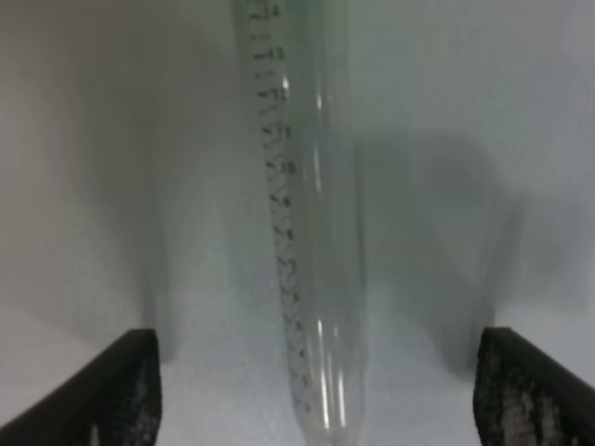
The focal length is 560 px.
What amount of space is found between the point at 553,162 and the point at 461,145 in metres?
0.019

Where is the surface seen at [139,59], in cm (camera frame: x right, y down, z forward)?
(-3.0, -3.1, 10.7)

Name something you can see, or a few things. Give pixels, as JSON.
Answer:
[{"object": "test tube", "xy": [306, 232]}]

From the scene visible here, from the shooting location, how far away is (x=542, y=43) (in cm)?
10.6

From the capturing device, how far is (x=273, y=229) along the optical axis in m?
0.119

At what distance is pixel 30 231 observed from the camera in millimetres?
118

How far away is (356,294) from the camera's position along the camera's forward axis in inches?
4.79

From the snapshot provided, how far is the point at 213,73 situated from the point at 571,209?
7.7 cm

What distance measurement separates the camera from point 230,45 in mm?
106

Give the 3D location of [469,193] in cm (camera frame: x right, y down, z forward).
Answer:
(3.4, -0.6, 11.5)

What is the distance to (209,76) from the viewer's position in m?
0.108

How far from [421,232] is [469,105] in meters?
0.027

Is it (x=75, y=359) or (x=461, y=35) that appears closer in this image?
(x=461, y=35)

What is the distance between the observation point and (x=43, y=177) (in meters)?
0.115

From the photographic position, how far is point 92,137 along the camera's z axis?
0.112 m

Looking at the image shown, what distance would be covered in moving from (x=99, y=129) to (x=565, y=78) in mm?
90
